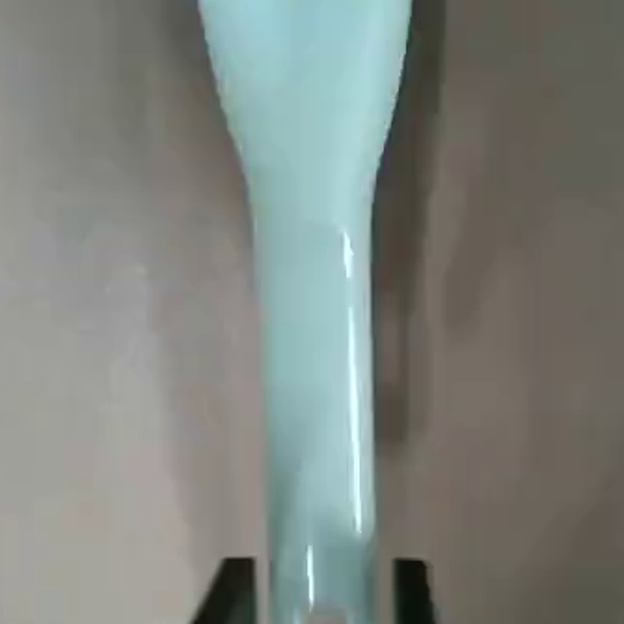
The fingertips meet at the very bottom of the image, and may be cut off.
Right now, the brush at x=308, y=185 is 0.086 meters from the gripper tips.
